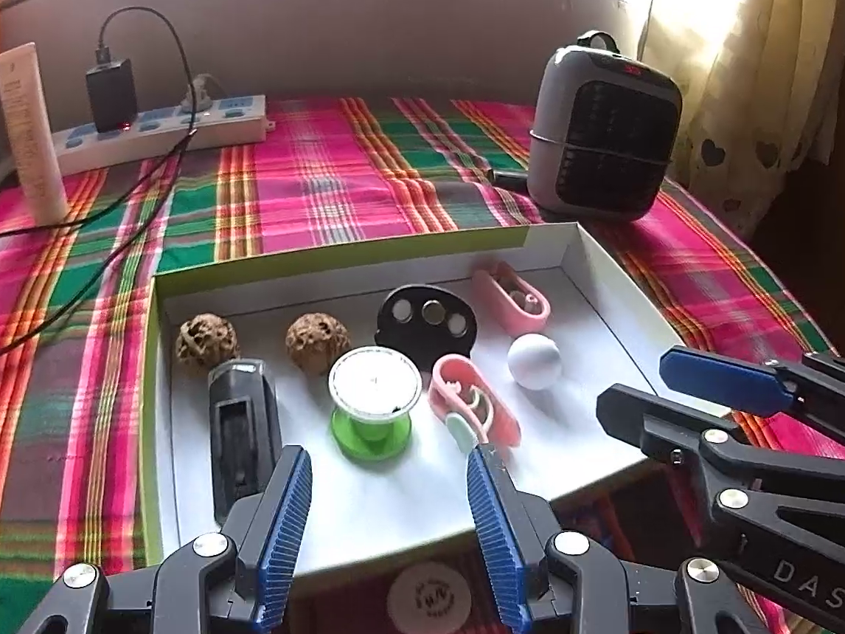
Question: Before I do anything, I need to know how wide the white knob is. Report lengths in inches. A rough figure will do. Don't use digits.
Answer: One inch

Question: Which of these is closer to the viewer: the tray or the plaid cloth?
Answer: The plaid cloth

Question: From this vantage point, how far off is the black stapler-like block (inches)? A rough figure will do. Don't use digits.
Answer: Six inches

